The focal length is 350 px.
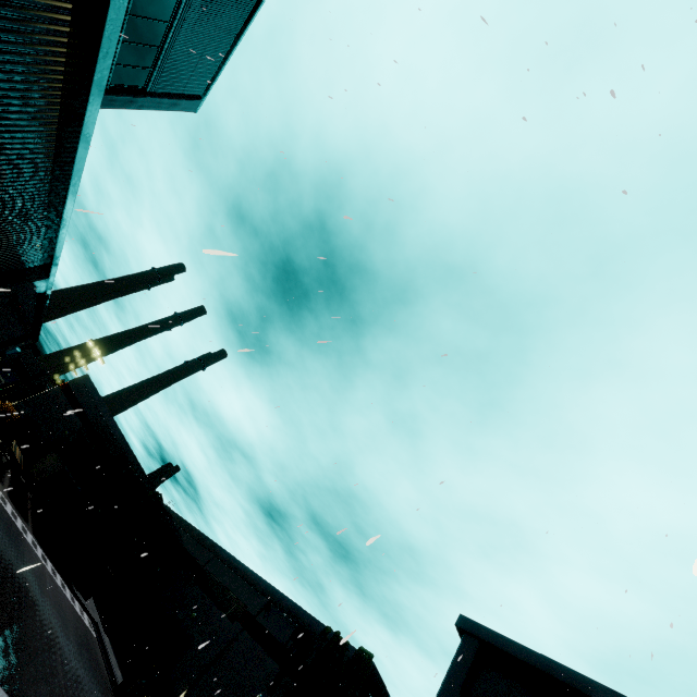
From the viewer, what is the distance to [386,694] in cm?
2152

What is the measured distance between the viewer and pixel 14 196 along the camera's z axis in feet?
11.5

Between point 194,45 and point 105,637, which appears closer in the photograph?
point 194,45

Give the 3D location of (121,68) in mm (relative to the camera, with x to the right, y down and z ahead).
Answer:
(-8598, -10618, 13195)

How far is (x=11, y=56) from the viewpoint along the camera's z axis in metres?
2.06

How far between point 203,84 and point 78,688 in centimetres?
2960

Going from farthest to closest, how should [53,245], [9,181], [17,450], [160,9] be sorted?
[17,450], [160,9], [53,245], [9,181]

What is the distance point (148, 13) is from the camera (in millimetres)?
11477

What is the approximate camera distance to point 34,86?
91.6 inches

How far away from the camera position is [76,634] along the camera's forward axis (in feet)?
75.6

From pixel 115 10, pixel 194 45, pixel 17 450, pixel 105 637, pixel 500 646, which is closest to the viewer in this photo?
pixel 115 10

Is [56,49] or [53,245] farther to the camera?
[53,245]

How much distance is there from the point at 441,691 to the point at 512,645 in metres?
4.51

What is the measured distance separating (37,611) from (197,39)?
1108 inches

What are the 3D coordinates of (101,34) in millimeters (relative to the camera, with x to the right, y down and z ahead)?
(-1306, -1663, 1845)

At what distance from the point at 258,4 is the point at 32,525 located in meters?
41.8

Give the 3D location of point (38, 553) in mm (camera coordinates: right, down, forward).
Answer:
(-23671, 15684, 26625)

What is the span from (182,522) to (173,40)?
162ft

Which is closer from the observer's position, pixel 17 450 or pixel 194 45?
pixel 194 45

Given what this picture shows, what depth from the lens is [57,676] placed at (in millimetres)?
15570

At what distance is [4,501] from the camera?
26.5 meters

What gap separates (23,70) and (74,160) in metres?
0.71

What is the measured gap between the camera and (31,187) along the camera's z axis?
11.3ft
